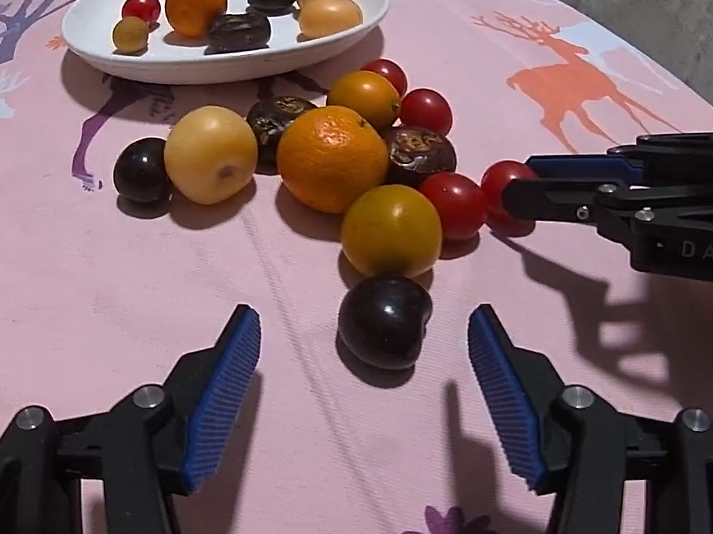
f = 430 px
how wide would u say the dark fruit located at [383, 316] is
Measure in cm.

The dark fruit located at [383, 316] measures 2.9 centimetres across.

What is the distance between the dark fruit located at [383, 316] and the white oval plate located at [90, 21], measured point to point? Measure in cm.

In the real scene, the dark fruit located at [383, 316] and the white oval plate located at [90, 21] are separated by 31.5 centimetres, point to point.

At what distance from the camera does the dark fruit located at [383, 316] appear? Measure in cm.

The distance between the lens and the dark fruit located at [383, 316] is 13.2 centimetres.

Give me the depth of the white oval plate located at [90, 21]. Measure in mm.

The camera sees the white oval plate located at [90, 21] at a depth of 263 millimetres.

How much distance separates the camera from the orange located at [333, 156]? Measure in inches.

The range from the camera to the orange located at [333, 156] is 6.4 inches.

